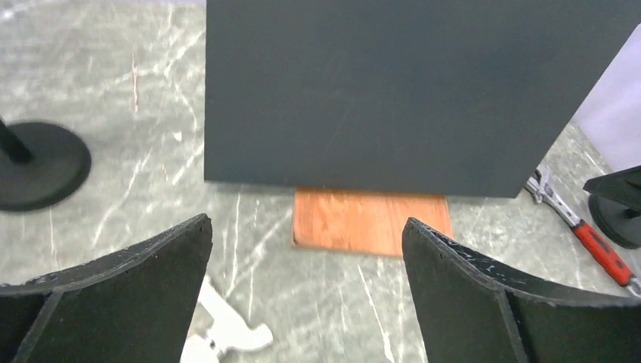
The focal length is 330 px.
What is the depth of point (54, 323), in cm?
6.1
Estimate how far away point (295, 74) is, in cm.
31.1
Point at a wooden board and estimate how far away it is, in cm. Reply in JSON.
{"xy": [350, 221], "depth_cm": 41.2}
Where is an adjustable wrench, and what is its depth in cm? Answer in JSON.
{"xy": [540, 185], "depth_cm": 53.8}
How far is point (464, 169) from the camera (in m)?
0.427
